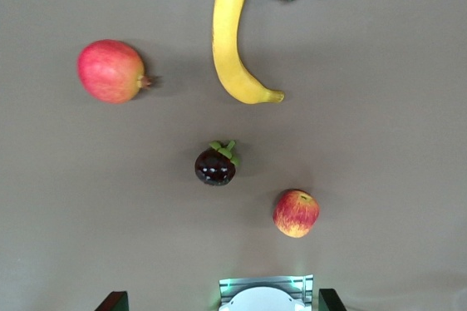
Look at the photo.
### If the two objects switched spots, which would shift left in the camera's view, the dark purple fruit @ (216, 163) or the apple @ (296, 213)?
the apple

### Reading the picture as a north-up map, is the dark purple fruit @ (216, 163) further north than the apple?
yes

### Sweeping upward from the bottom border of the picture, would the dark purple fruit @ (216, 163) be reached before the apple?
no

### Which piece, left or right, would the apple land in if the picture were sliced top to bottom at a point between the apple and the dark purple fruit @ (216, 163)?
right

